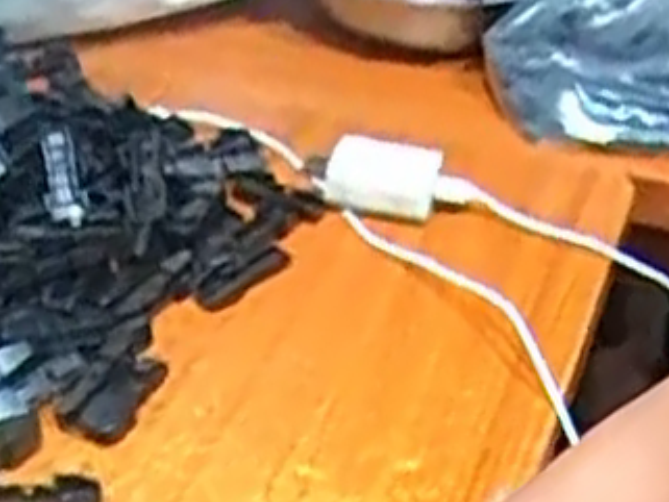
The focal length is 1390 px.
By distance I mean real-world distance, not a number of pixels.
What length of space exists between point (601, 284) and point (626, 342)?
46mm

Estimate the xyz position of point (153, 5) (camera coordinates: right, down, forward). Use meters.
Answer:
(-0.110, -0.149, 0.846)

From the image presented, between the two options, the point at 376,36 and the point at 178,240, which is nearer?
the point at 178,240

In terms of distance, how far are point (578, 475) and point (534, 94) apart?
42.2cm

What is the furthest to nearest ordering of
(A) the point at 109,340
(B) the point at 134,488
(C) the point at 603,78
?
1. (C) the point at 603,78
2. (A) the point at 109,340
3. (B) the point at 134,488

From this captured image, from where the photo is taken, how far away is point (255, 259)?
66.9 cm

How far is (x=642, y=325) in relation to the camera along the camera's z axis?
0.706m

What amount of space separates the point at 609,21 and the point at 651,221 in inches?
4.48

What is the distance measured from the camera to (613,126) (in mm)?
765

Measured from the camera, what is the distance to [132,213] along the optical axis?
65.4cm

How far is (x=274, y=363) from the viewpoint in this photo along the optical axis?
612 millimetres

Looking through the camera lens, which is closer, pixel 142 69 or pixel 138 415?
pixel 138 415

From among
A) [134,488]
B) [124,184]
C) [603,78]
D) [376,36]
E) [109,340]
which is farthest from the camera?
[376,36]

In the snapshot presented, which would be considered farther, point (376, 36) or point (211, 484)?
point (376, 36)

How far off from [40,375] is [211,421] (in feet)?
0.238

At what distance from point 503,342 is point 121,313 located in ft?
0.560

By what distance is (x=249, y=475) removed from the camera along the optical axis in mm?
556

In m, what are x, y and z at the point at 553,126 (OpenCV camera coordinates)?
(0.122, -0.070, 0.772)

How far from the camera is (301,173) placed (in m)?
0.720

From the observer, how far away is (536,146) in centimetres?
76.4

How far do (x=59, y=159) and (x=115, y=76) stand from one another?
0.190m

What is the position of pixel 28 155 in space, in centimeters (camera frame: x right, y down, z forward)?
(-14.1, -4.4, 64.5)

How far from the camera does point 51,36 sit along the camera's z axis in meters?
0.829
